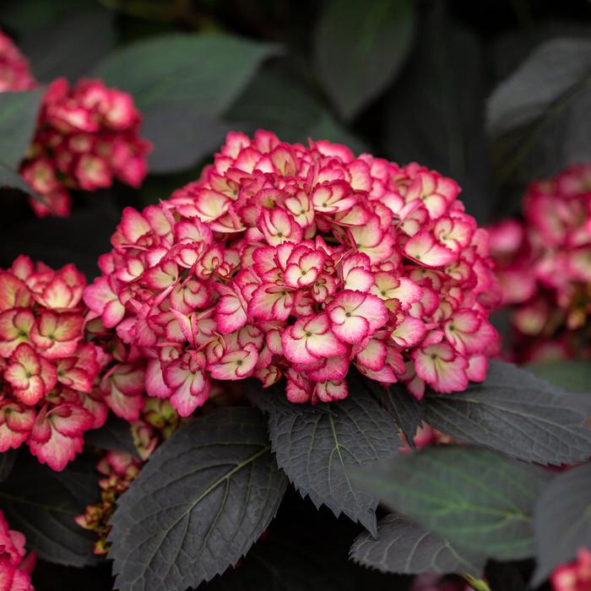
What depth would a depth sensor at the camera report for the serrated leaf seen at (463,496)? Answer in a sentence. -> The serrated leaf seen at (463,496) sits about 49.2 cm away.
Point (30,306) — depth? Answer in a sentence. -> The camera is 60.0 cm from point (30,306).
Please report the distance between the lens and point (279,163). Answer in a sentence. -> I'd say 60.1 cm.
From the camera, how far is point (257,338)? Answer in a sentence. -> The camera is 56.6 cm from point (257,338).
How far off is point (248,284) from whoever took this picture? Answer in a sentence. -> It's roughly 55.4 cm from the lens.
